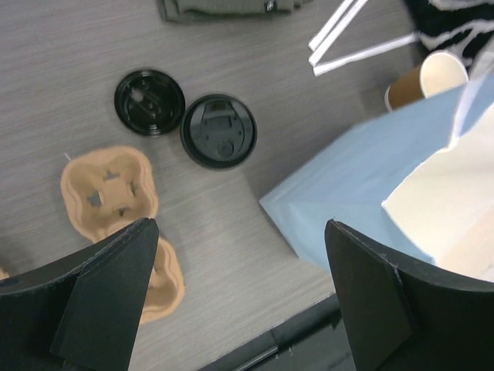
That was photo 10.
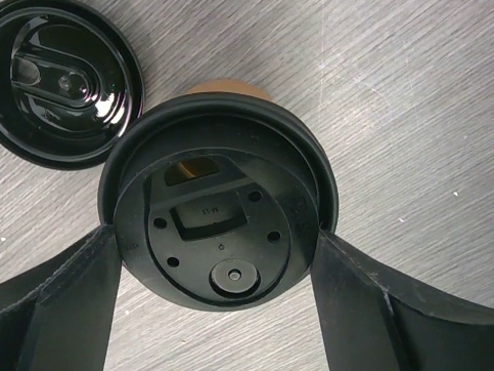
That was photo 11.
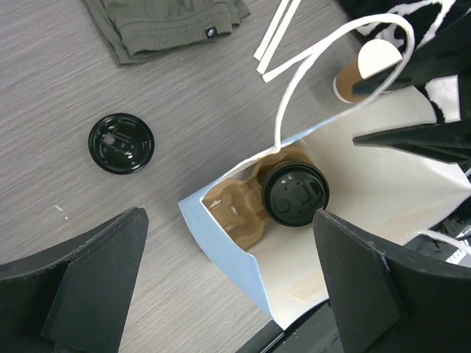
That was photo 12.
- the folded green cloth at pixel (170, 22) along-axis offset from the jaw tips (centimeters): 38.2
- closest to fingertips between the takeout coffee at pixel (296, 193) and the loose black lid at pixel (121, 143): takeout coffee
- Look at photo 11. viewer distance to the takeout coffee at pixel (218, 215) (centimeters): 13.9
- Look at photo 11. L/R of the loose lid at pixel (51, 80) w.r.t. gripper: left
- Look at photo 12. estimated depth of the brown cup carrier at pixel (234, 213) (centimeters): 46.5
